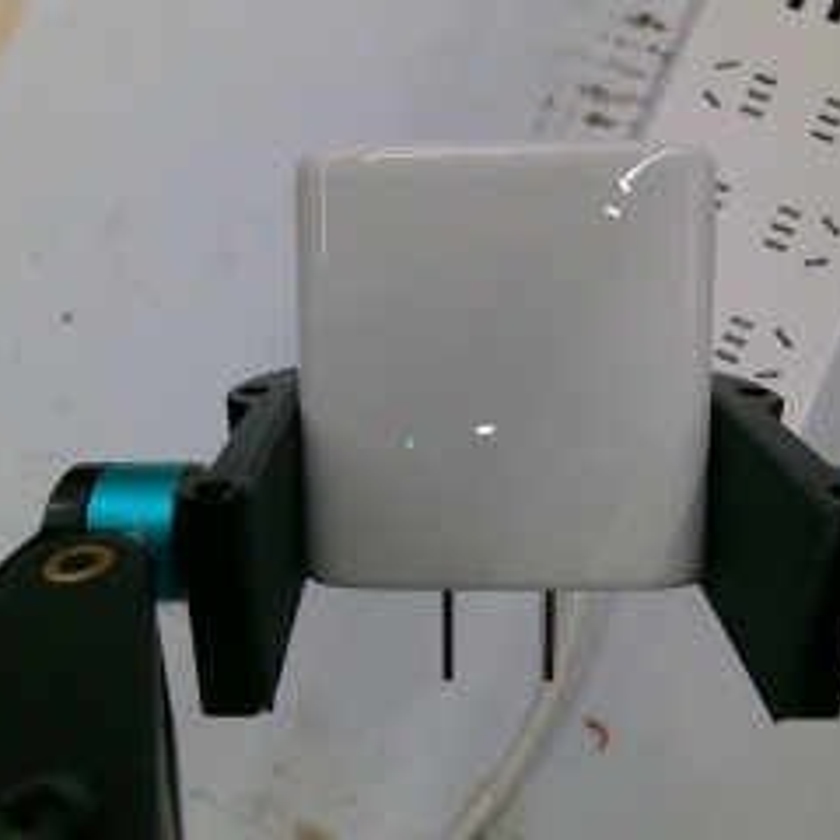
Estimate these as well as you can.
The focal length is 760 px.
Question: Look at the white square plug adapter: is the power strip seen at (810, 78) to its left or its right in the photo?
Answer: Right.

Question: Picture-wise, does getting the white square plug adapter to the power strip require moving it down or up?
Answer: Up.

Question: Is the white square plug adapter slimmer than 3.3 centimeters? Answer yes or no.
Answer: No.

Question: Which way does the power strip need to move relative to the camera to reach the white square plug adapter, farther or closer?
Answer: Closer.

